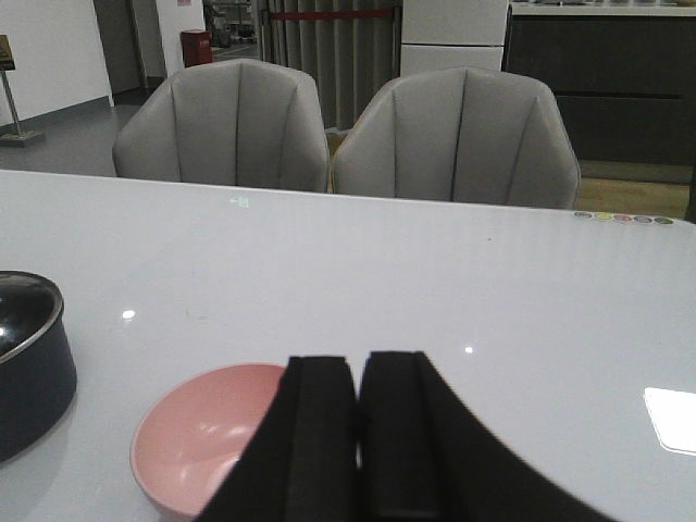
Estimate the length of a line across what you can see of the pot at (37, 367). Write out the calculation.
Actual size: about 14.5 cm
Edge pixels: (38, 275), (38, 438)
Size in pixels = 438 - 275 = 163 px
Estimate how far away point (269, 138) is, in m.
1.19
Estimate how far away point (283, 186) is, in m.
1.19
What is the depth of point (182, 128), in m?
1.22
